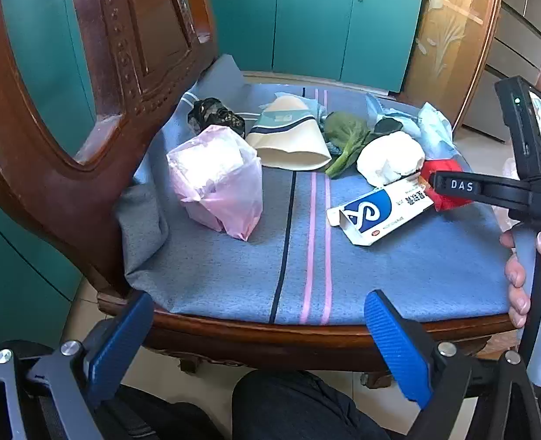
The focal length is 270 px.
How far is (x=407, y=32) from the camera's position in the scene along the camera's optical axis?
3.806 ft

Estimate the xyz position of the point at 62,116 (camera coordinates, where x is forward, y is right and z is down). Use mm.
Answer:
(418, -447, -226)

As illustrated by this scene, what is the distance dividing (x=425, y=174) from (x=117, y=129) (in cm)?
27.8

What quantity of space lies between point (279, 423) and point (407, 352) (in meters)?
0.313

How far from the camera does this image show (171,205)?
0.776 feet

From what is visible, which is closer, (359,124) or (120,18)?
(120,18)

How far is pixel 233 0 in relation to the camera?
1103mm

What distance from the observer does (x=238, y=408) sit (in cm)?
34.1

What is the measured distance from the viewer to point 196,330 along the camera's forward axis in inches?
6.95

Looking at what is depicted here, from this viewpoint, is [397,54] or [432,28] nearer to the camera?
[432,28]

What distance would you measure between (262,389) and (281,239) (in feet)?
0.929

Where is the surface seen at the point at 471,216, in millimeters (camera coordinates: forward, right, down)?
(248, 235, -3)

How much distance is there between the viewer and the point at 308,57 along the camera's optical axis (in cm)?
137.8

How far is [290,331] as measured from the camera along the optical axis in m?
0.175

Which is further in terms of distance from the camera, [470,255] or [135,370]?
[135,370]

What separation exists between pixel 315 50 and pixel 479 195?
5.062 ft

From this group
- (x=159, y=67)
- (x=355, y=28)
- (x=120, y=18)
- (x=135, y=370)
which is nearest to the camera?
(x=120, y=18)

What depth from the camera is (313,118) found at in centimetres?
28.1

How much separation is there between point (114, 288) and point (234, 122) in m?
0.201

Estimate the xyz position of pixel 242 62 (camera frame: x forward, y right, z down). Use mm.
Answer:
(1418, -160, -954)

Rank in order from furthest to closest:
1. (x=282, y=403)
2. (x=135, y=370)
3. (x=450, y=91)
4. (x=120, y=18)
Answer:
(x=450, y=91) → (x=135, y=370) → (x=282, y=403) → (x=120, y=18)

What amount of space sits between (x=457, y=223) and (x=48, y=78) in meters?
0.722

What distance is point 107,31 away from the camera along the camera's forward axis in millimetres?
129
